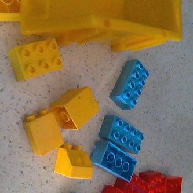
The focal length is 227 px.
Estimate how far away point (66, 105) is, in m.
0.230
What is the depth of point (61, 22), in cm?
19.3
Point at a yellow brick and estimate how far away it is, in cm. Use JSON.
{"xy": [35, 58], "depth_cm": 22.1}
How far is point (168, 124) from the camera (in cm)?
39.0
